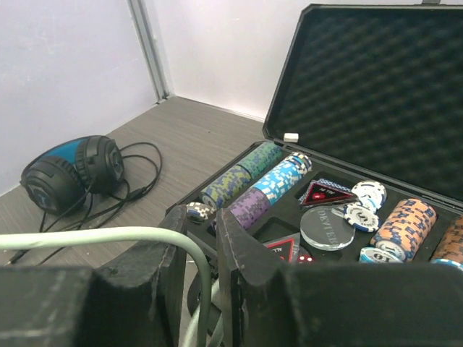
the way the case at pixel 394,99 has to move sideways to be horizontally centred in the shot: left.
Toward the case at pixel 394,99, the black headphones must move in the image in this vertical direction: up.
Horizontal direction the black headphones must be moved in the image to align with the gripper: right.
